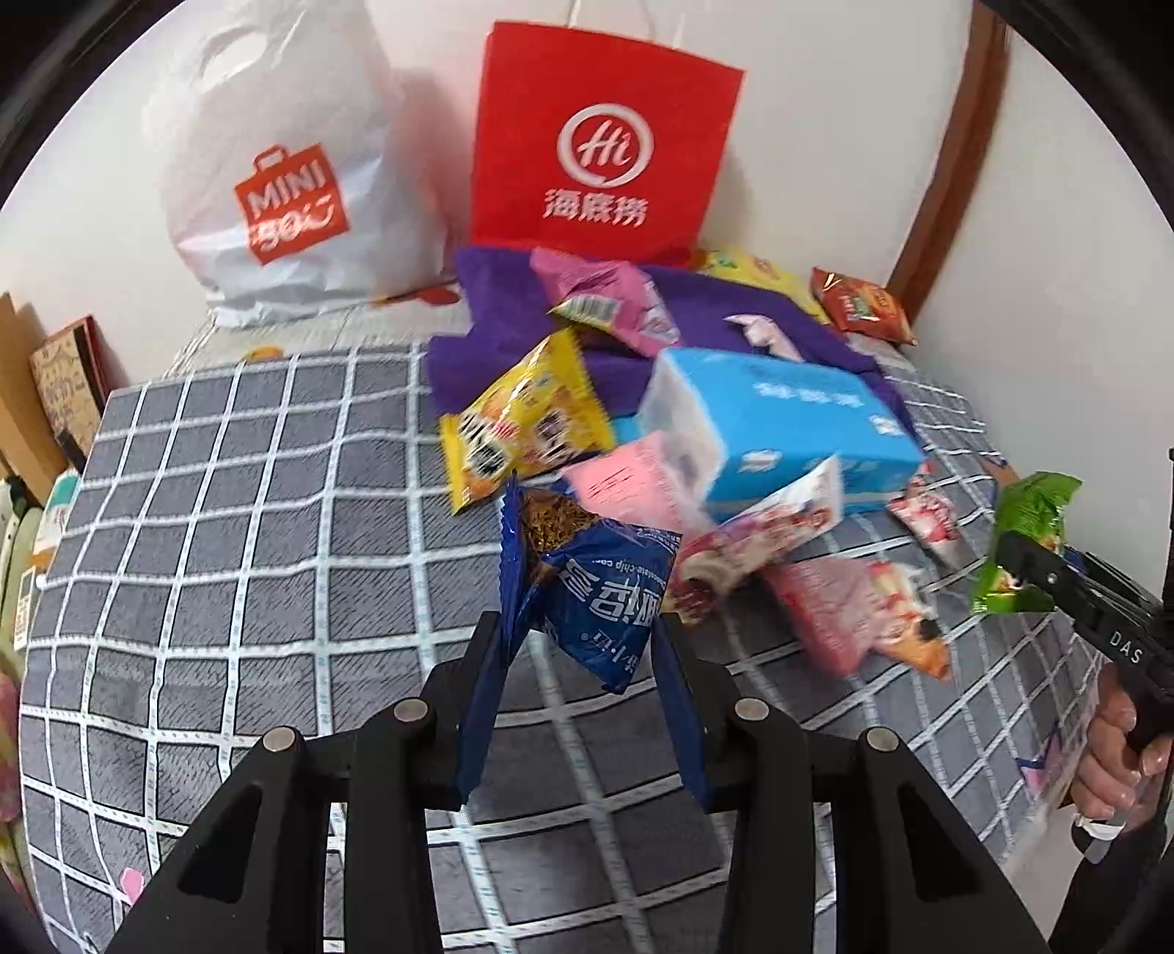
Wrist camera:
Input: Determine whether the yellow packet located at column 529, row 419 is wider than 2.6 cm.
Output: Yes
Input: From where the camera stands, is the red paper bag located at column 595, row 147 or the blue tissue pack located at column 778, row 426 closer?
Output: Pretty sure it's the blue tissue pack.
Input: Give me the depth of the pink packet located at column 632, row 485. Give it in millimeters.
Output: I'd estimate 200 mm.
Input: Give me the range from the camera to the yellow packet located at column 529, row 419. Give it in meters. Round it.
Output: Around 0.20 m.
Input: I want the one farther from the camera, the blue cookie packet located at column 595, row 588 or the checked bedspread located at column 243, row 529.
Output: Farther: the checked bedspread
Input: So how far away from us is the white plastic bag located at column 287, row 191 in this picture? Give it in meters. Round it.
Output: Close to 0.23 m.
